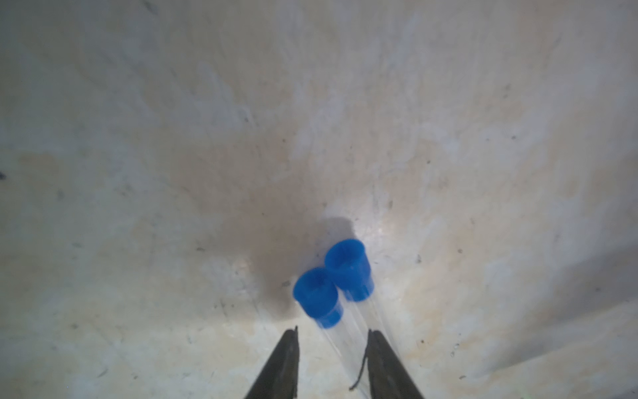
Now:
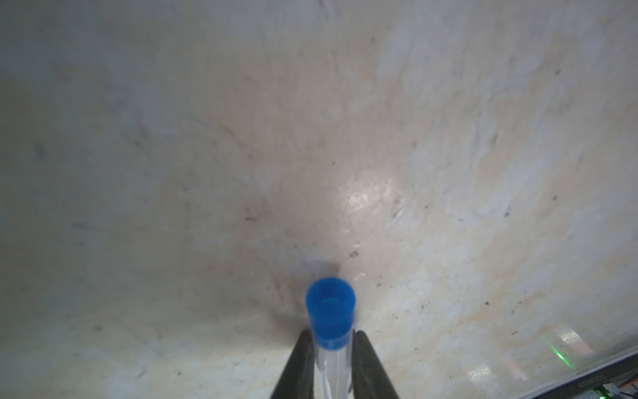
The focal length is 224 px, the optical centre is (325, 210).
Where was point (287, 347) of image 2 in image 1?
[234, 364]
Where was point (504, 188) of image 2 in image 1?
[410, 240]
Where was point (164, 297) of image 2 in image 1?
[129, 305]
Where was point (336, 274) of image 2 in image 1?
[272, 300]
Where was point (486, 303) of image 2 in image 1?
[422, 342]
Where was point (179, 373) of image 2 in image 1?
[136, 377]
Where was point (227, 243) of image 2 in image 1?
[182, 266]
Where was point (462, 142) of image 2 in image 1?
[364, 204]
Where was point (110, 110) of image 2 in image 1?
[108, 174]
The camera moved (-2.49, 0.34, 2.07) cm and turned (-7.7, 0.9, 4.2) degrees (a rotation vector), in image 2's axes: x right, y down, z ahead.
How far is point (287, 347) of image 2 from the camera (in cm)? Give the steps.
Same point in image 1: (234, 364)
Lens distortion: small, but non-square pixels can throw off triangulation
Depth by eye ~ 9.0 cm
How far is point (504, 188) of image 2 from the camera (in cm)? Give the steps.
Same point in image 1: (410, 240)
Lens distortion: small
Without the rotation = (410, 240) rotated by (7.7, -0.9, -4.2) degrees = (406, 204)
Shift in x = 406 - 504 = -98 px
Pixels from centre = 406 - 325 = 81 px
Depth = (focal length * move right - pixels from centre * move ahead) / shift = (224 * (-2.49) - 81 * 2.07) / (-98) = (-557.76 - 167.67) / (-98) = -725.43 / (-98) = 7.4 cm
